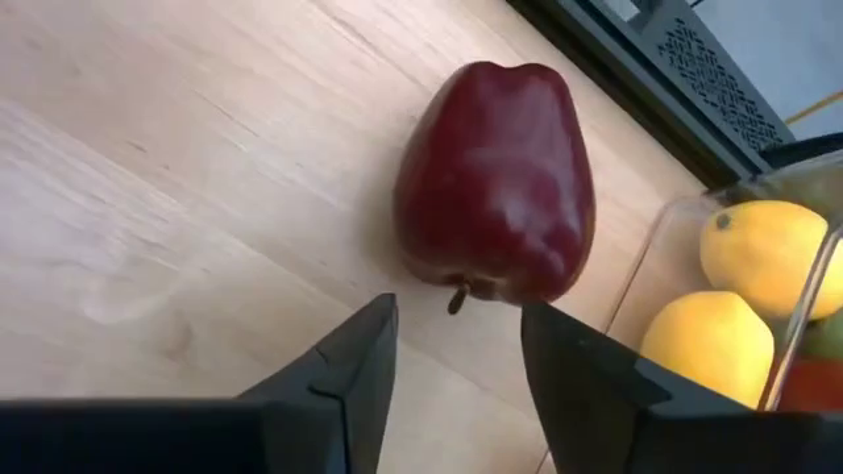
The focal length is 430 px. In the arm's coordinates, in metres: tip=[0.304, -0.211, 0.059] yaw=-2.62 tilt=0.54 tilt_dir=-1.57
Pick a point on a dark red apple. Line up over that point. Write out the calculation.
Dark red apple: pixel (494, 198)
Going straight down, the gripper lands at: (403, 300)
Error right in the picture ≈ 0.014 m
Error up in the picture ≈ 0.032 m
Picture right, in the arm's axes = (cos(yaw), sin(yaw)) = (cos(-2.62), sin(-2.62)) = (-0.867, -0.498)
Picture up, in the arm's axes = (-sin(yaw), cos(yaw)) = (0.498, -0.867)
Move = error right * picture right + error up * picture up = 0.014 * (-0.867, -0.498) + 0.032 * (0.498, -0.867) = (0.004, -0.035) m
Goal = tip + move = (0.304, -0.211) + (0.004, -0.035) = (0.308, -0.246) m
Length of the move = sqrt(0.004^2 + (-0.035)^2) = 0.035 m
Lined up to begin with (within 0.02 m)? 0.035 >= 0.02, so no
